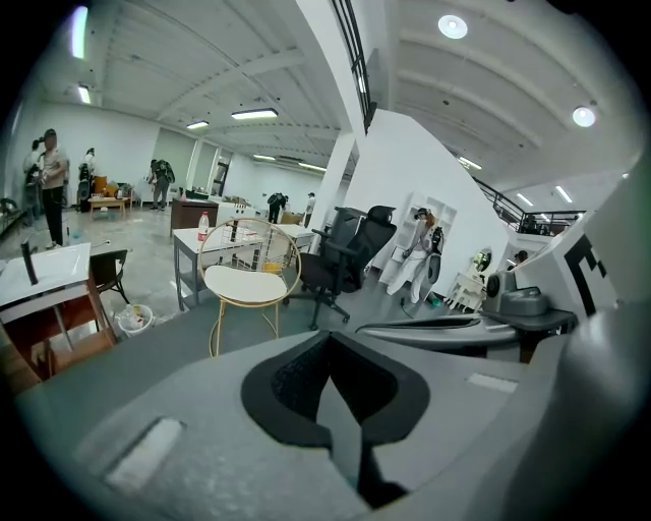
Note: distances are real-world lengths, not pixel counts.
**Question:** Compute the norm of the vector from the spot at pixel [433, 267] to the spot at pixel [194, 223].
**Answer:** 4.10 m

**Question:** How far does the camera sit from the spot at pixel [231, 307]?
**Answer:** 1.08 m

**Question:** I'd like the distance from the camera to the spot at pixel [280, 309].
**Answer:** 1.26 m

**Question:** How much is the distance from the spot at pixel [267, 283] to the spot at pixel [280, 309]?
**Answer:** 0.58 m

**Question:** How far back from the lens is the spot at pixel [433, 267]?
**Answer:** 2.14 m

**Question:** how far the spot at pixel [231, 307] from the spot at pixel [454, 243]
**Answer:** 3.84 m

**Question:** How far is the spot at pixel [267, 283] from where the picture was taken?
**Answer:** 0.79 m

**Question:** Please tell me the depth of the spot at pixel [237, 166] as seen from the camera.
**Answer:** 4.77 m

